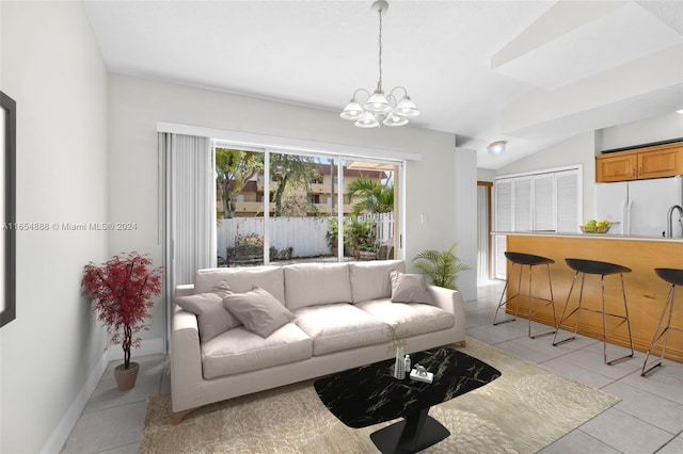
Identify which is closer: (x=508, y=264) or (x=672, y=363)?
(x=672, y=363)

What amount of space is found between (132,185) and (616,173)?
6.92 metres

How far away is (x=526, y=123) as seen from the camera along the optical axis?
4281 mm

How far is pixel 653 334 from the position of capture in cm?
327

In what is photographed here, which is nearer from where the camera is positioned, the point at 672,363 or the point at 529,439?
the point at 529,439

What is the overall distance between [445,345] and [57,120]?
3642 millimetres

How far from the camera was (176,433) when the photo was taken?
2061mm

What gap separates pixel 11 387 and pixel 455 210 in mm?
5130

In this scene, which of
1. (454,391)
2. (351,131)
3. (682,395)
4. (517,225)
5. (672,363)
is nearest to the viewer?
(454,391)

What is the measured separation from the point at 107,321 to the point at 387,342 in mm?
2236

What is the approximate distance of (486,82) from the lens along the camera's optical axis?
3.94m

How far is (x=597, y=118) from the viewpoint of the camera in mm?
3877

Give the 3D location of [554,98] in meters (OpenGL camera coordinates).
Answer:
(2.56, 1.54, -3.96)

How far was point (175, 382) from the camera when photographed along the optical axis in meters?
2.13

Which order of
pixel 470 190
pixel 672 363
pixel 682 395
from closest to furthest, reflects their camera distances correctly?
1. pixel 682 395
2. pixel 672 363
3. pixel 470 190

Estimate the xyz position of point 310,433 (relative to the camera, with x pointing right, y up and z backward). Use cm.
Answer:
(-20, -129, -206)

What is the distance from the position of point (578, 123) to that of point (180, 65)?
4.53 m

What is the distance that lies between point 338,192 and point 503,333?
2.67 meters

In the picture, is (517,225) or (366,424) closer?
(366,424)

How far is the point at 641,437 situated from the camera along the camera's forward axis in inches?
79.2

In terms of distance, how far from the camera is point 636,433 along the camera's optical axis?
6.73ft

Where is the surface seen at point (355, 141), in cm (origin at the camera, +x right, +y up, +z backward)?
(19, 115, -439)

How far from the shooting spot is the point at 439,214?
16.8ft
